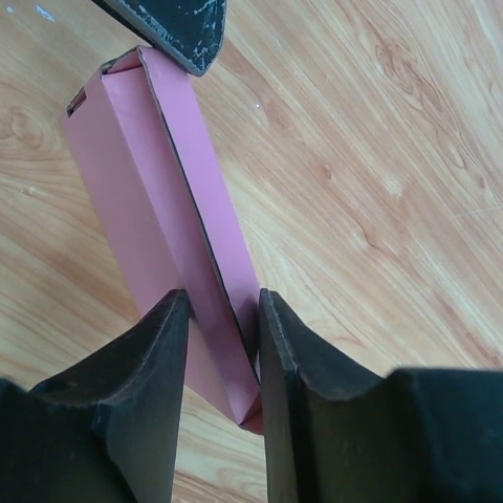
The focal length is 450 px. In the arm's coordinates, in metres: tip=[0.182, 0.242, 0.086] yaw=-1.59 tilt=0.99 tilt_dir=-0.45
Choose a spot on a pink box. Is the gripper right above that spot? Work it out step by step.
Pink box: at (140, 146)
Spot straight below the gripper: (202, 303)
Error right in the image ≈ -0.023 m
Error up in the image ≈ 0.050 m
Image right, in the arm's axes = (cos(yaw), sin(yaw)) = (cos(-1.59), sin(-1.59)) = (-0.019, -1.000)
Image up, in the arm's axes = (-sin(yaw), cos(yaw)) = (1.000, -0.019)
Move = error right * image right + error up * image up = -0.023 * (-0.019, -1.000) + 0.050 * (1.000, -0.019) = (0.050, 0.022) m
Goal = tip + move = (0.182, 0.242) + (0.050, 0.022) = (0.232, 0.264) m
Distance to move = sqrt(0.050^2 + 0.022^2) = 0.055 m
Lined up (within 0.02 m)? 0.055 >= 0.02, so no
